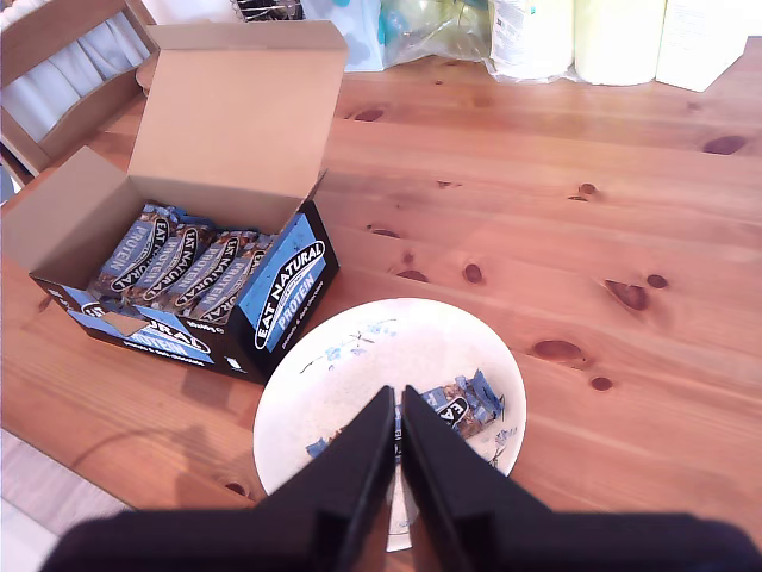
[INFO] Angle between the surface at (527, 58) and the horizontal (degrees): 82
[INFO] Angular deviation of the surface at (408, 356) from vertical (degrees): 81
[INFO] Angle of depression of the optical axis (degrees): 46
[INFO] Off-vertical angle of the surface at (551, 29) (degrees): 7
